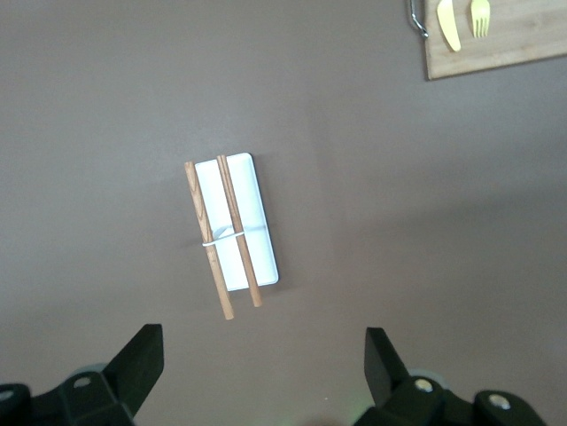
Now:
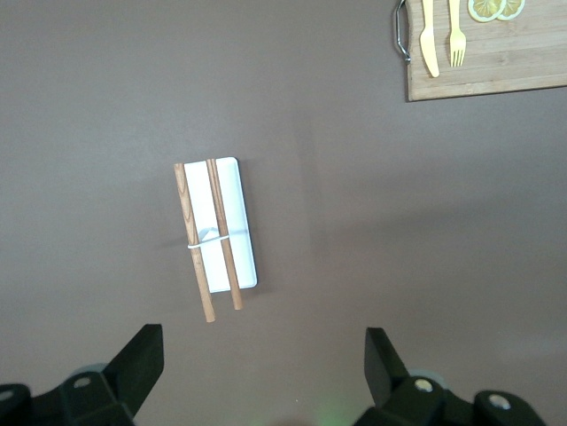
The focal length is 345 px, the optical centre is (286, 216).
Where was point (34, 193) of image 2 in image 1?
[62, 200]
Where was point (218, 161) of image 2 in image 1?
[230, 158]
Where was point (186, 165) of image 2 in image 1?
[199, 164]
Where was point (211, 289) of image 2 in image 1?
[229, 287]
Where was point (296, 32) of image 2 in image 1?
[303, 19]
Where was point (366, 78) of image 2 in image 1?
[380, 60]
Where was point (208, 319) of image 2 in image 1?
[227, 317]
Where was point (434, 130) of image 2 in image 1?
[459, 108]
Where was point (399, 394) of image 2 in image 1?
on the gripper
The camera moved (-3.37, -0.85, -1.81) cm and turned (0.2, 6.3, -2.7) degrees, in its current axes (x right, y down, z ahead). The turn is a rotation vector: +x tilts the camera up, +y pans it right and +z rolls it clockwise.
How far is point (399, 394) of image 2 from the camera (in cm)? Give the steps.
Match in image 1: it moves with the camera, so can't triangulate
Depth ≈ 10.6 cm
